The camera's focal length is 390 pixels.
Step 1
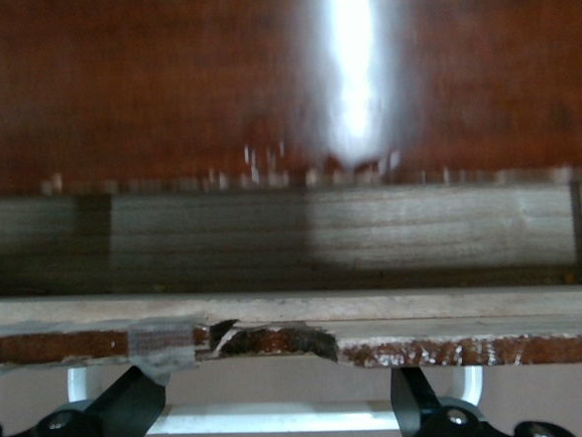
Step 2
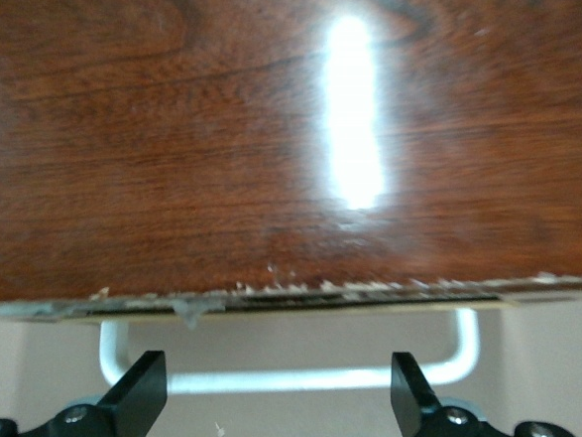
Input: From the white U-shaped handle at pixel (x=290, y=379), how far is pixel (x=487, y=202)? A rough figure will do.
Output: My estimate is 0.11 m.
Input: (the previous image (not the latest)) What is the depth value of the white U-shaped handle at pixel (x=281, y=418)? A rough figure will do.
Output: Around 0.17 m.
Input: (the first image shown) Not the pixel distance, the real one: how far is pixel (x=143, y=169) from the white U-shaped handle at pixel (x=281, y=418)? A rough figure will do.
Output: About 0.13 m, straight-line.
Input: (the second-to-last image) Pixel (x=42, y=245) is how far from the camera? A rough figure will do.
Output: Roughly 0.19 m.
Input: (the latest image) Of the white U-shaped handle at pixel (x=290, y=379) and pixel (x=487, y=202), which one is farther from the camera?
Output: The farther one is the white U-shaped handle at pixel (x=290, y=379).
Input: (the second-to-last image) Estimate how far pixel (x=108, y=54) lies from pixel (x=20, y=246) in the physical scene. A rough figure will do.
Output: Roughly 0.13 m.
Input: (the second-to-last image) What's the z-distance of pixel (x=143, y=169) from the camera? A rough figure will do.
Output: Maybe 0.11 m.
